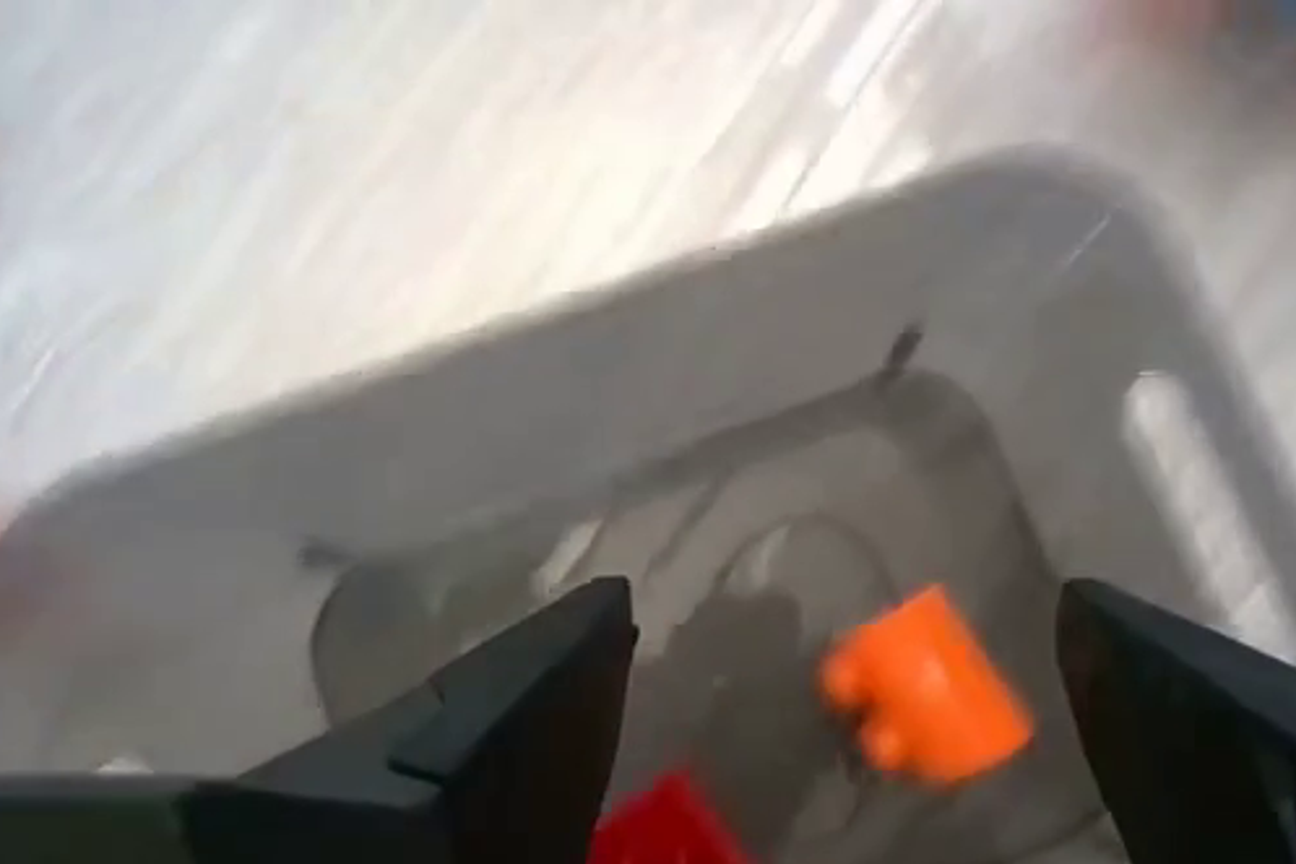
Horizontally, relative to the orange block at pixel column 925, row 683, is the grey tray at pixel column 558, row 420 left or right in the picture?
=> left
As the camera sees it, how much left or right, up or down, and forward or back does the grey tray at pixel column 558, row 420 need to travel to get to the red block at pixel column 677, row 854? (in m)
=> 0.034 m right, 0.092 m down, 0.042 m back
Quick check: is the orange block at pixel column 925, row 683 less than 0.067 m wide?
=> yes
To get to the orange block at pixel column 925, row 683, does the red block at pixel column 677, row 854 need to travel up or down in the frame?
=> up
